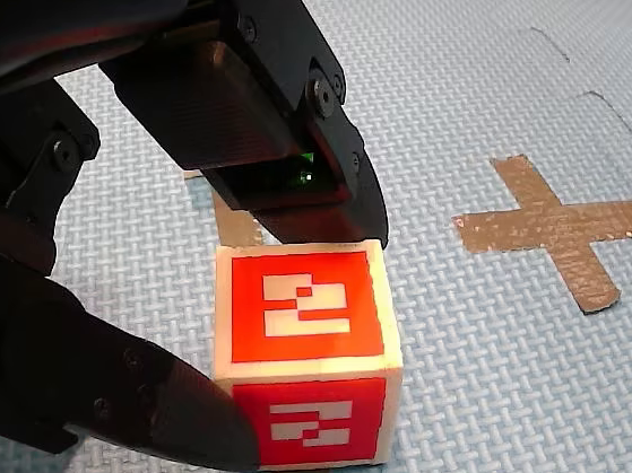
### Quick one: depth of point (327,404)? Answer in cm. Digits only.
13.0

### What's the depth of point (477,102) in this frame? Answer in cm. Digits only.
26.0

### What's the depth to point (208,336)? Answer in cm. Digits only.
17.5

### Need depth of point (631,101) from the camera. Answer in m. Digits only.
0.268

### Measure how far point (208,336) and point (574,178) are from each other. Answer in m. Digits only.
0.125

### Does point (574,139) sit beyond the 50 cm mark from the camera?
Nope

